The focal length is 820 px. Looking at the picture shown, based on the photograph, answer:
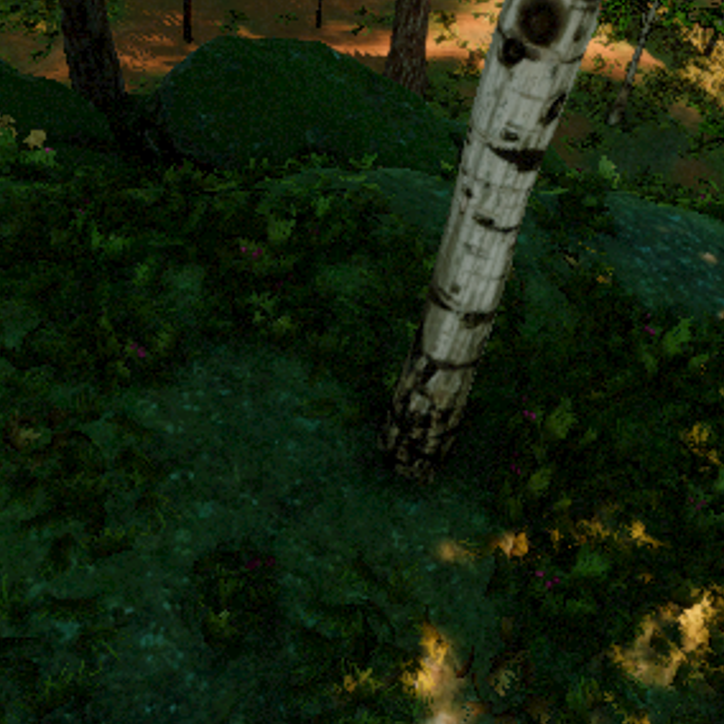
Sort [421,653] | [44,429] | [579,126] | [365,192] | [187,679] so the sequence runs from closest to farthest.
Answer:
[187,679]
[421,653]
[44,429]
[365,192]
[579,126]

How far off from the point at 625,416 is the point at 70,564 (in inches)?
152

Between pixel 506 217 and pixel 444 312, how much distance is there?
29.2 inches

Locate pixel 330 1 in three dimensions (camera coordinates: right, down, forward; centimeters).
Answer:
(-102, -1163, 2538)

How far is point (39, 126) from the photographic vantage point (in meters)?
10.0

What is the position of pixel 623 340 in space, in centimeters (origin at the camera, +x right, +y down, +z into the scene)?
(218, -19, 657)

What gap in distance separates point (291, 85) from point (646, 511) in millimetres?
7284

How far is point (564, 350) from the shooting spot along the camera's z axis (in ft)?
21.0

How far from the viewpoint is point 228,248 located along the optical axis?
6.68m

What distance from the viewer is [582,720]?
4.94 m

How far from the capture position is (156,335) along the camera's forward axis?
603 cm

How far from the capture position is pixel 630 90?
22.9 metres

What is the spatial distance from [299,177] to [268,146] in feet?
8.21

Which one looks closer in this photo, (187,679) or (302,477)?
(187,679)

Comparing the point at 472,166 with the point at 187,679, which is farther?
the point at 187,679

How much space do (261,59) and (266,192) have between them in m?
4.35

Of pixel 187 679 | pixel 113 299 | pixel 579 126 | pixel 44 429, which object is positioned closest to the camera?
pixel 187 679

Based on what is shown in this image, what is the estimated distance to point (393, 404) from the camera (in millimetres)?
5398

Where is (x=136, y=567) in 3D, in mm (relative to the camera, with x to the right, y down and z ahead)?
(-1205, 1096, 5075)

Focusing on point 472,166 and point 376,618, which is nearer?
point 472,166

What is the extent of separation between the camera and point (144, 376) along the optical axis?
5.81 m

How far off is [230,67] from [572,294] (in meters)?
5.99

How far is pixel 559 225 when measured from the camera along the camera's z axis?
294 inches
